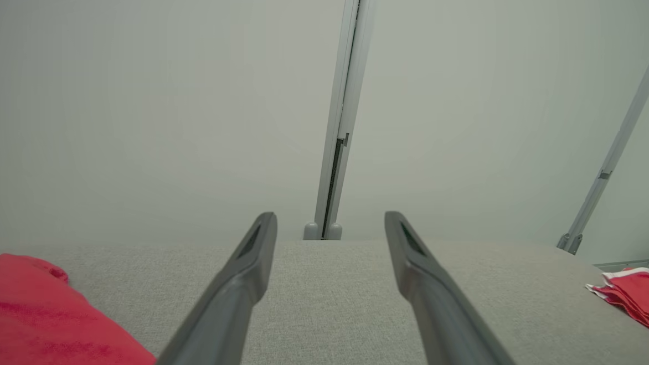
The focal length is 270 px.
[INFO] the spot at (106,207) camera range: 65 centimeters.
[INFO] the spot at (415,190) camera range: 81 centimeters.
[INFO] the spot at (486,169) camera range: 83 centimeters.
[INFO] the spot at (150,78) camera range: 58 centimeters.
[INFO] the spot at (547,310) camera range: 33 centimeters.
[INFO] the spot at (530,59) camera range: 74 centimeters.
